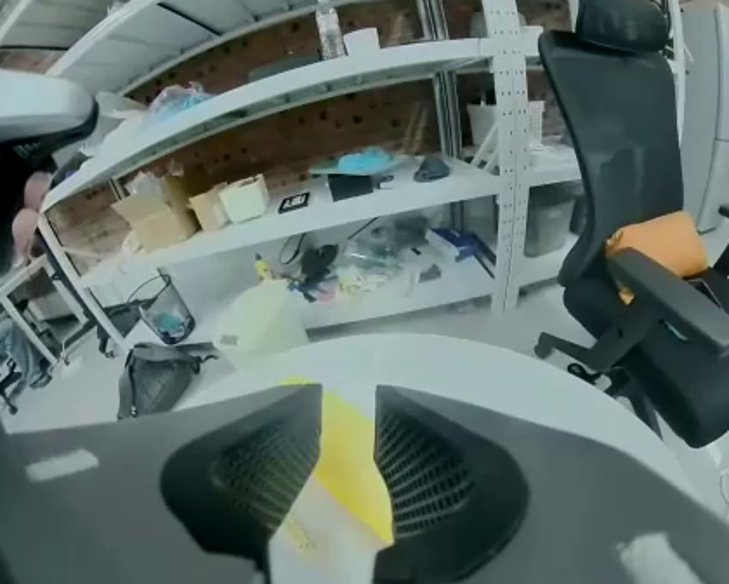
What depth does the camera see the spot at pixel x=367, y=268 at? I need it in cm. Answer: around 113.6 cm
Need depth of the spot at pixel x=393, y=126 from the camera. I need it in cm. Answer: around 114.5 cm
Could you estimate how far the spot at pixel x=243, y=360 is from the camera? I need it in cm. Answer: around 72.9 cm
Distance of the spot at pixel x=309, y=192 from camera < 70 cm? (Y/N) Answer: N
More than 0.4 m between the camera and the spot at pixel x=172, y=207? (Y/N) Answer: Y
